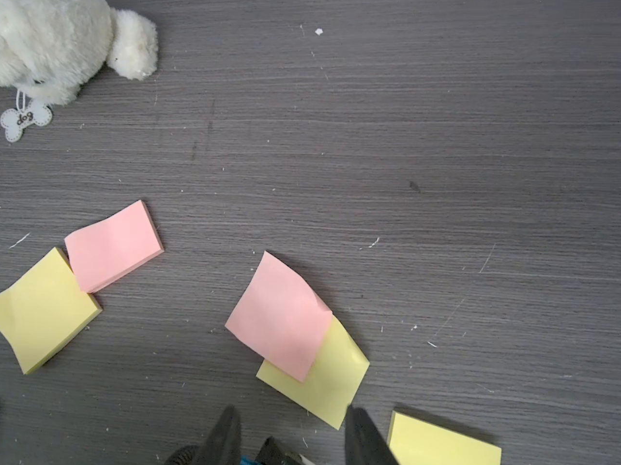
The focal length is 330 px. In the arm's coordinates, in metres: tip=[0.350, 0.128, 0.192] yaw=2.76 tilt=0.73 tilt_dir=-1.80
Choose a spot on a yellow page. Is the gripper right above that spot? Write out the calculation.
Yellow page: at (324, 381)
Going straight down, the gripper lands at: (330, 364)
Error right in the picture ≈ -0.005 m
Error up in the picture ≈ -0.013 m
Picture right, in the arm's axes = (cos(yaw), sin(yaw)) = (cos(2.76), sin(2.76)) = (-0.928, 0.372)
Picture up, in the arm's axes = (-sin(yaw), cos(yaw)) = (-0.372, -0.928)
Move = error right * picture right + error up * picture up = -0.005 * (-0.928, 0.372) + (-0.013) * (-0.372, -0.928) = (0.009, 0.010) m
New position = tip + move = (0.350, 0.128) + (0.009, 0.010) = (0.359, 0.138) m
Length of the move = sqrt(0.009^2 + 0.010^2) = 0.013 m
Lined up (within 0.02 m)? 0.013 < 0.02, so yes
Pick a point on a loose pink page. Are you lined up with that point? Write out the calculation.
Loose pink page: at (279, 315)
Going straight down, the gripper lands at: (330, 364)
Error right in the picture ≈ -0.041 m
Error up in the picture ≈ 0.034 m
Picture right, in the arm's axes = (cos(yaw), sin(yaw)) = (cos(2.76), sin(2.76)) = (-0.928, 0.372)
Picture up, in the arm's axes = (-sin(yaw), cos(yaw)) = (-0.372, -0.928)
Move = error right * picture right + error up * picture up = -0.041 * (-0.928, 0.372) + 0.034 * (-0.372, -0.928) = (0.025, -0.047) m
New position = tip + move = (0.350, 0.128) + (0.025, -0.047) = (0.375, 0.081) m
Length of the move = sqrt(0.025^2 + (-0.047)^2) = 0.053 m
Lined up (within 0.02 m)? 0.053 >= 0.02, so no
